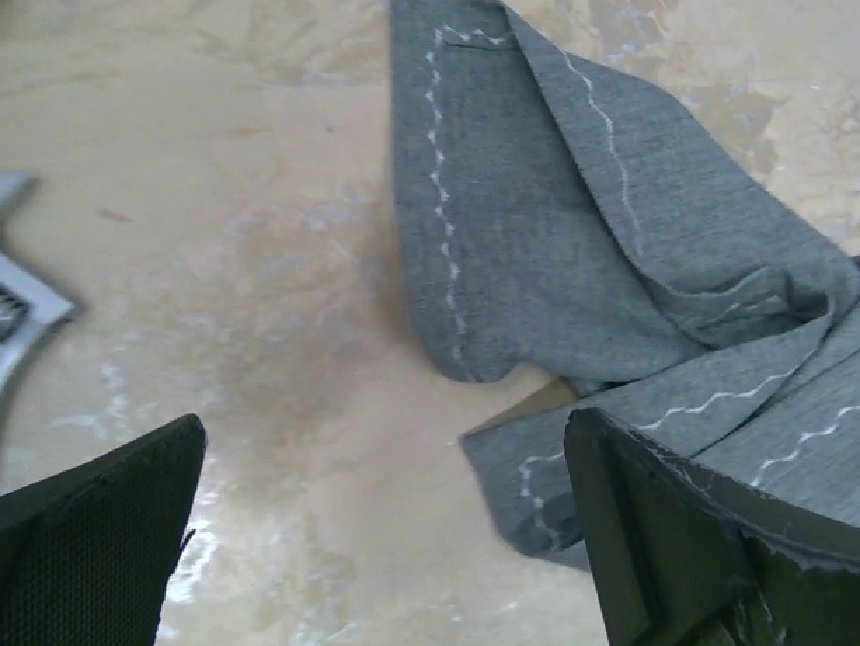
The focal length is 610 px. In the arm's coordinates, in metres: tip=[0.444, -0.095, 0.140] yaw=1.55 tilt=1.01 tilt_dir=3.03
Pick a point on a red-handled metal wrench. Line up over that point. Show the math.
Red-handled metal wrench: at (2, 308)
Where the gripper would land: (365, 423)
Offset right in the picture ≈ -0.147 m
Offset up in the picture ≈ 0.044 m
Picture right, in the arm's axes = (cos(yaw), sin(yaw)) = (cos(1.55), sin(1.55)) = (0.021, 1.000)
Picture up, in the arm's axes = (-sin(yaw), cos(yaw)) = (-1.000, 0.021)
Move = offset right × picture right + offset up × picture up = -0.147 × (0.021, 1.000) + 0.044 × (-1.000, 0.021) = (-0.047, -0.146) m
New position = tip + move = (0.444, -0.095) + (-0.047, -0.146) = (0.397, -0.241) m
Length of the move = √((-0.047)² + (-0.146)²) = 0.153 m
Lined up already (within 0.02 m)? 0.153 ≥ 0.02, so no
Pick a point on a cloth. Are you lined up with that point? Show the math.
Cloth: at (612, 264)
Where the gripper would land: (365, 423)
Offset right in the picture ≈ 0.108 m
Offset up in the picture ≈ 0.071 m
Picture right, in the arm's axes = (cos(yaw), sin(yaw)) = (cos(1.55), sin(1.55)) = (0.021, 1.000)
Picture up, in the arm's axes = (-sin(yaw), cos(yaw)) = (-1.000, 0.021)
Move = offset right × picture right + offset up × picture up = 0.108 × (0.021, 1.000) + 0.071 × (-1.000, 0.021) = (-0.069, 0.109) m
New position = tip + move = (0.444, -0.095) + (-0.069, 0.109) = (0.375, 0.014) m
Length of the move = √((-0.069)² + 0.109²) = 0.129 m
Lined up (within 0.02 m)? 0.129 ≥ 0.02, so no
